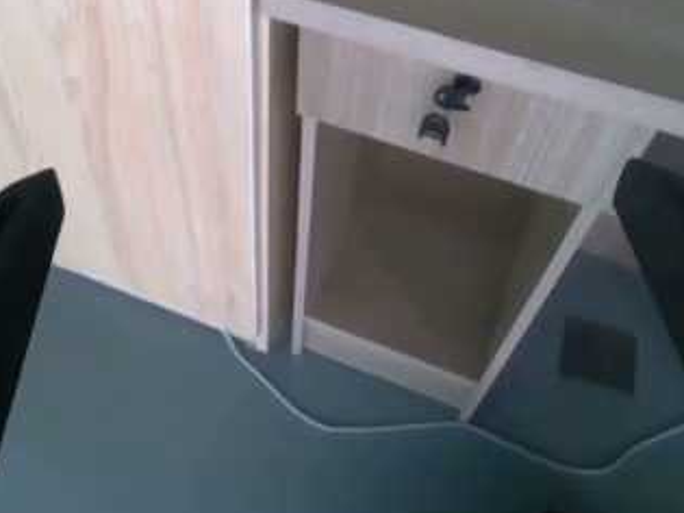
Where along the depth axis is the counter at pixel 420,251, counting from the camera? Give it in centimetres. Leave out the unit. 112.4
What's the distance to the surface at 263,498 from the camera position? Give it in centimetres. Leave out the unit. 103.2
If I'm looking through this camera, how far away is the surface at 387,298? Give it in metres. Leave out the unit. 1.072
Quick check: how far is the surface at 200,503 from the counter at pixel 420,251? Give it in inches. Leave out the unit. 19.5
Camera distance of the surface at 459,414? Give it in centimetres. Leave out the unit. 112.6
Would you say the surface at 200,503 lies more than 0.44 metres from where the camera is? Yep.
